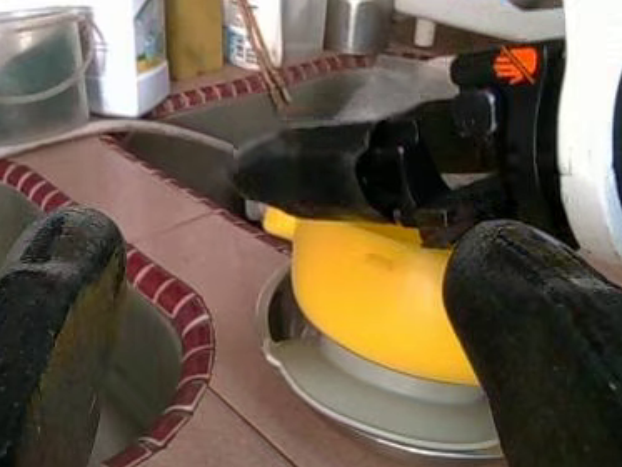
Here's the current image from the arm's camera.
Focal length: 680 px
<question>Which one is closer up, the spot at pixel [222, 436] or the yellow bowl near [376, 292]?
A: the yellow bowl near [376, 292]
B: the spot at pixel [222, 436]</question>
<answer>A</answer>
<question>From where this photo was taken, how far away is the plate near [366, 394]?
A: 28 inches
B: 48 inches
C: 10 inches
D: 16 inches</question>
<answer>C</answer>
<question>how far is it the yellow bowl near [376, 292] to the spot at pixel [339, 421]
A: 4 inches
B: 2 inches</question>
<answer>B</answer>
<question>closer to camera: the spot at pixel [614, 422] or the spot at pixel [249, 234]?
A: the spot at pixel [249, 234]
B: the spot at pixel [614, 422]</question>
<answer>B</answer>
